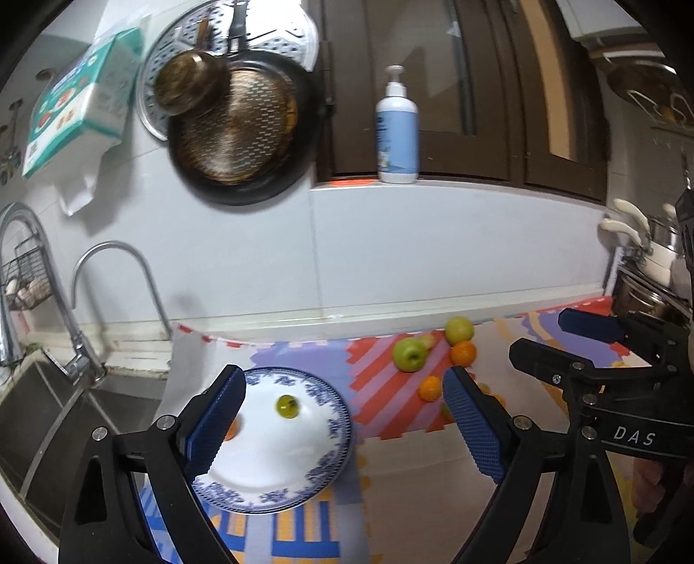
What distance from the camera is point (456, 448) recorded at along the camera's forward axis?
24.0cm

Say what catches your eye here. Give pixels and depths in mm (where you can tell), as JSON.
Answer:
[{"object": "blue-and-white plate", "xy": [329, 438], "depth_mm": 263}, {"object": "yellow-green fruit", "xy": [460, 329], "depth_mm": 386}, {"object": "green apple", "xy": [409, 353], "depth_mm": 347}, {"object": "pump bottle", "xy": [397, 135], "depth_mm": 319}, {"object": "frying pan", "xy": [242, 130], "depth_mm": 259}, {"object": "sink", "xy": [56, 417]}]

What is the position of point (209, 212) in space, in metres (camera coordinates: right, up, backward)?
(-0.197, 0.120, -0.342)

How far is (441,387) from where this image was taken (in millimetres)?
307

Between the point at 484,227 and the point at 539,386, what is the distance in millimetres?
264

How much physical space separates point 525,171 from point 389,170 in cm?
30.8

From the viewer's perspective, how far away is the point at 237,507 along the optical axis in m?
0.18

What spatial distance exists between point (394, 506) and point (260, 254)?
1.192 ft

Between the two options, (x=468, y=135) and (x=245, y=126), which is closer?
(x=245, y=126)

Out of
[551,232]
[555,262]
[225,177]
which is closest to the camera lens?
[225,177]

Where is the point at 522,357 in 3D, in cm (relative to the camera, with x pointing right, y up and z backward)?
(9.4, -3.3, -11.5)

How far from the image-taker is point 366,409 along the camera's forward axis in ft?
1.01

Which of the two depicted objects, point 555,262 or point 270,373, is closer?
point 270,373

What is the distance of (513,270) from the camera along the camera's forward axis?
41.9cm

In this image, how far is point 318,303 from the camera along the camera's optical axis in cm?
42.1

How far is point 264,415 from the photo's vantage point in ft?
0.98

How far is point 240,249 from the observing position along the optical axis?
1.219 ft

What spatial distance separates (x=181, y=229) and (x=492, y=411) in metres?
0.43
